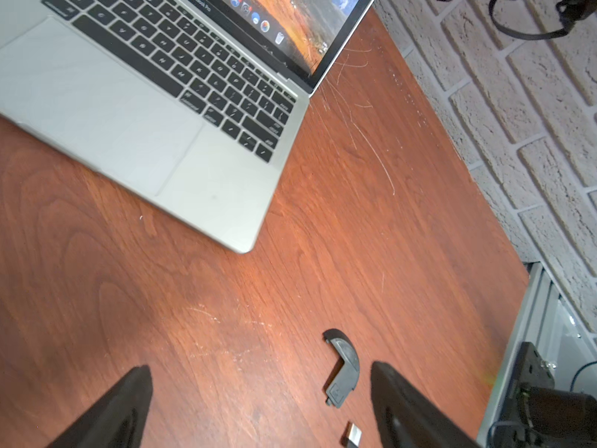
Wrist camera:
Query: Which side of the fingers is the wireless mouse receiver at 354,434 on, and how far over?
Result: To be in line with the wireless mouse receiver at 354,434, the fingertips should slide 3.2 in right.
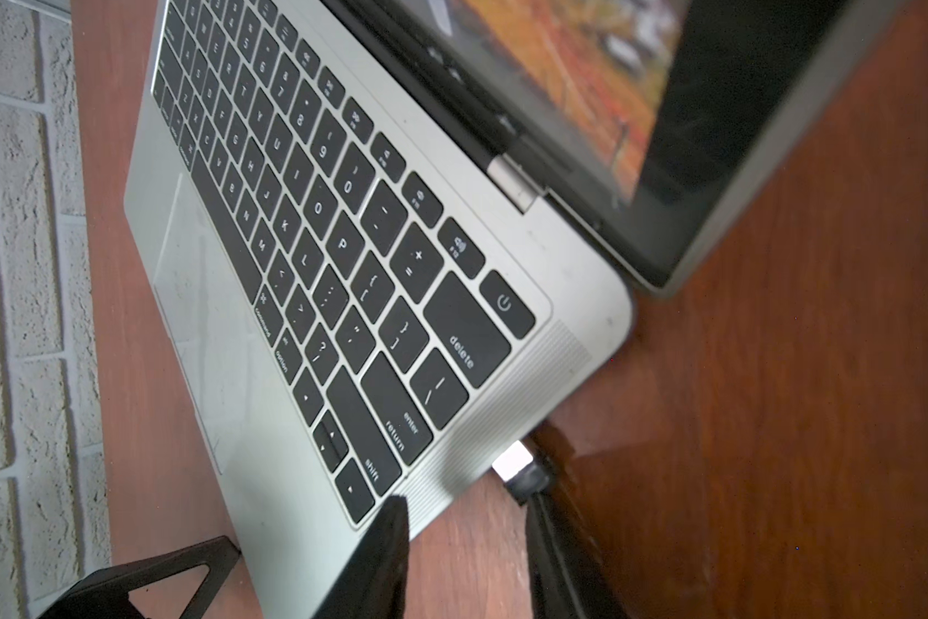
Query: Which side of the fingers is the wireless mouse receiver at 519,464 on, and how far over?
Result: To be in line with the wireless mouse receiver at 519,464, the fingertips should slide 0.4 in right.
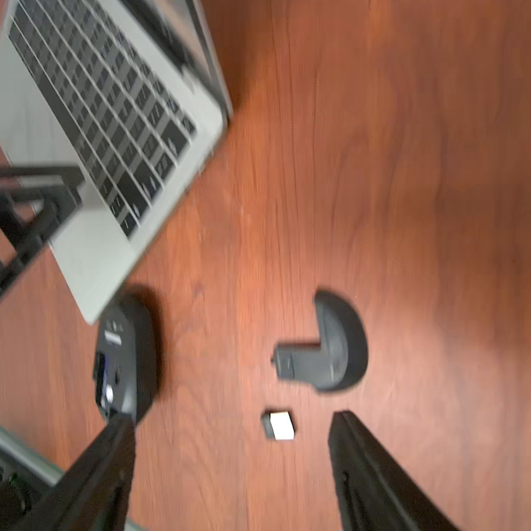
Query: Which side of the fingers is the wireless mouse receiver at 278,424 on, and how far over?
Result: To be in line with the wireless mouse receiver at 278,424, the fingertips should slide 0.9 in right.
